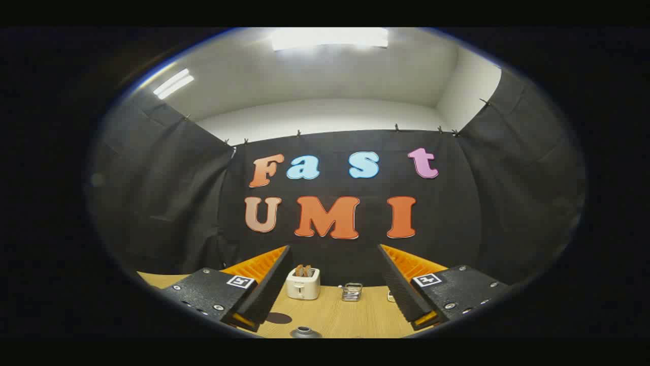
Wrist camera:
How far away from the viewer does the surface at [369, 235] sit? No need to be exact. Roughly 89 centimetres.
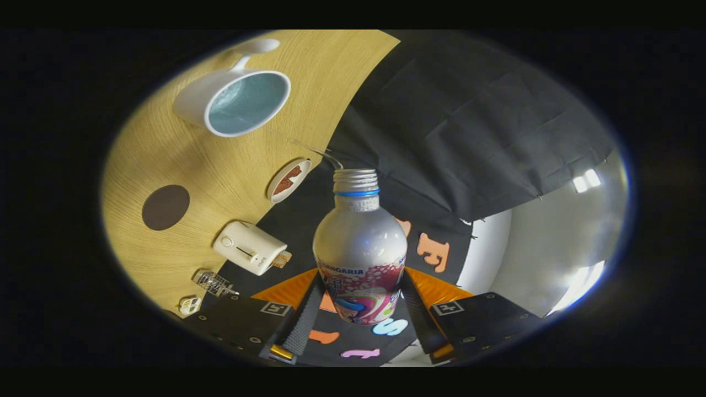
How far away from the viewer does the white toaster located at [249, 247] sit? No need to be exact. Roughly 40 centimetres.
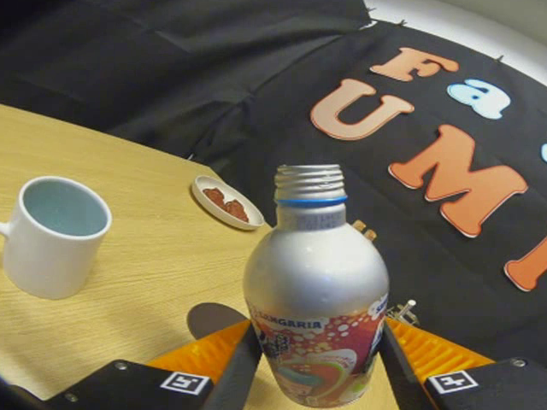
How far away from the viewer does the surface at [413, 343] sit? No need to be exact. Roughly 10 centimetres.
